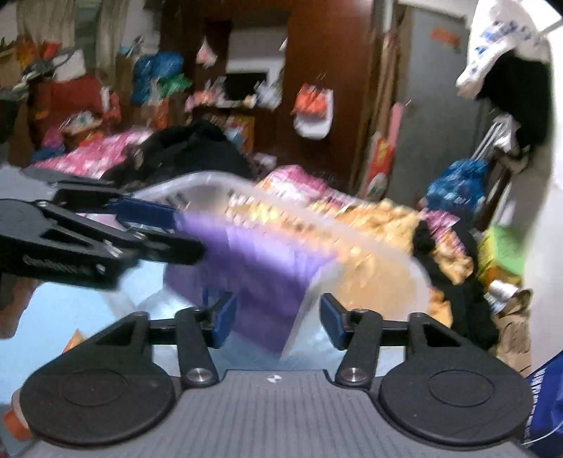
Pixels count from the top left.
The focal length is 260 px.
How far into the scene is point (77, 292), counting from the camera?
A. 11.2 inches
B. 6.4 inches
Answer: A. 11.2 inches
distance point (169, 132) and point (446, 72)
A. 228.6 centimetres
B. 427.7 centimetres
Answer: A. 228.6 centimetres
